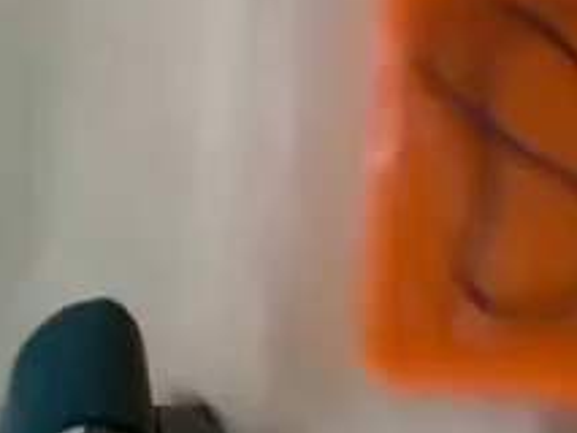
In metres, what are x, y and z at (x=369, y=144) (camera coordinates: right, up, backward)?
(0.021, 0.019, -0.259)

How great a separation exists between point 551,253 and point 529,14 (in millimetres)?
66

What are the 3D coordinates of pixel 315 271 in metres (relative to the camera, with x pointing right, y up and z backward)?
(0.006, -0.015, -0.250)

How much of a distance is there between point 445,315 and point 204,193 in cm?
7.2

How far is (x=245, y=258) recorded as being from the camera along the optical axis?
248mm

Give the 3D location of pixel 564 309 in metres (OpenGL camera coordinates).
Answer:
(0.070, -0.025, -0.253)

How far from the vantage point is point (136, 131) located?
0.826 feet

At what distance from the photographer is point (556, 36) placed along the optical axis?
10.55 inches

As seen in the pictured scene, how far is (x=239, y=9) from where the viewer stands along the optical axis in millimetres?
263

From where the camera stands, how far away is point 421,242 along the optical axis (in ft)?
0.82

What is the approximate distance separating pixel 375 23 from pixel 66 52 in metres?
0.09

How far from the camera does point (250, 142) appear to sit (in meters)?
0.26

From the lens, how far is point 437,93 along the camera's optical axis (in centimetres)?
26.0

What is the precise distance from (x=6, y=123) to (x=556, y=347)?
0.16m

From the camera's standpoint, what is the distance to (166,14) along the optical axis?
0.853ft

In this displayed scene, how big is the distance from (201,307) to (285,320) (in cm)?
2.3

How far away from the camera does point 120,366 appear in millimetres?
113

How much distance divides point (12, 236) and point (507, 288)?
0.14 metres
